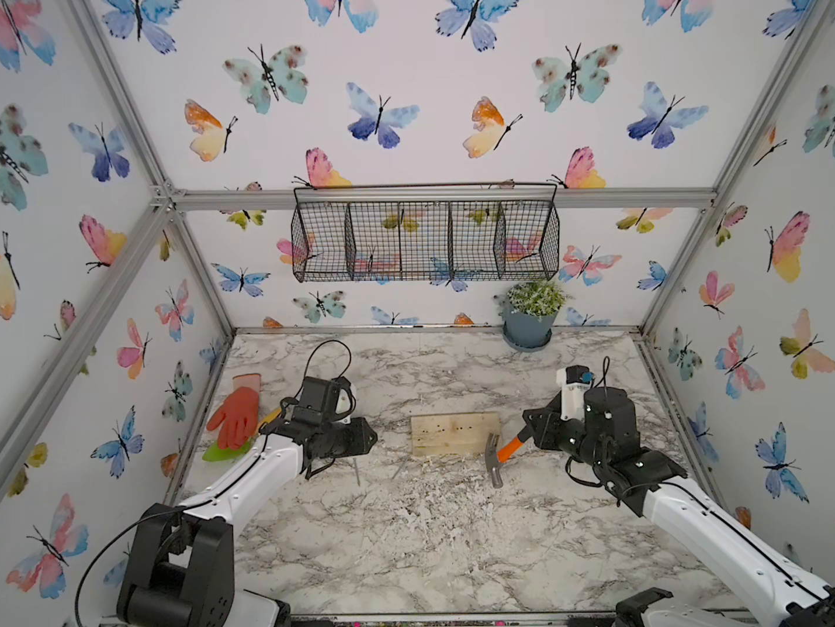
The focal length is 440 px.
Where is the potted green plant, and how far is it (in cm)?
(533, 306), 109.1 cm
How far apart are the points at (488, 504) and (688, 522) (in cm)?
44.8
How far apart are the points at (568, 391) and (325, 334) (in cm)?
72.2
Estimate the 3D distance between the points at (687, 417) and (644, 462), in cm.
63.4
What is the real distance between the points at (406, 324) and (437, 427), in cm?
39.5
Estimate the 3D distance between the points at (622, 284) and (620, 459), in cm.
70.4
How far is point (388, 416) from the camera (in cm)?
105.7
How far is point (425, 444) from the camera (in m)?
0.966
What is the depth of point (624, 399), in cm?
61.7
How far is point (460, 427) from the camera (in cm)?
98.7
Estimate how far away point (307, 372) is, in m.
0.707
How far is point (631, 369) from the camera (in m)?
1.148
